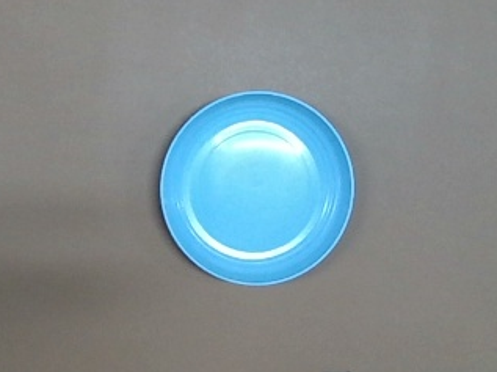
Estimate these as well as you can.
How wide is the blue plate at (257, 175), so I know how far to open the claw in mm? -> The width across the blue plate at (257, 175) works out to 196 millimeters.
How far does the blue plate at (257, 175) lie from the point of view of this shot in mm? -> From the look of it, the blue plate at (257, 175) is 631 millimeters from the camera.
